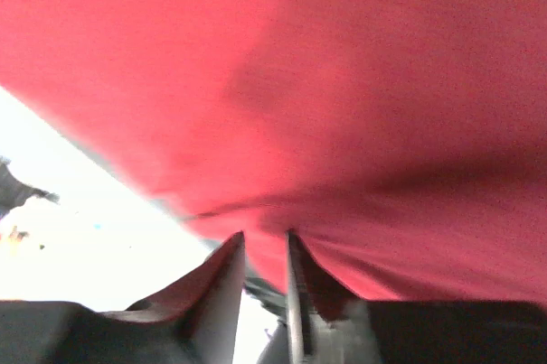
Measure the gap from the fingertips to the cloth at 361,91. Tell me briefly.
8.9 cm.
